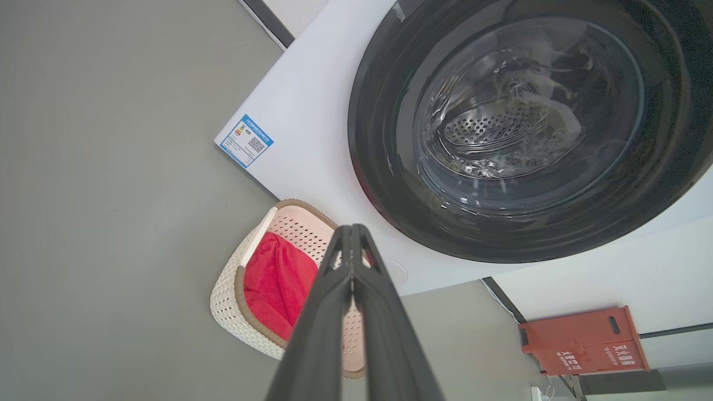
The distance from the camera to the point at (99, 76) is 19.5 inches.
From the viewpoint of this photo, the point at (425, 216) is 22.1 inches away.
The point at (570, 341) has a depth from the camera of 57.2 inches.
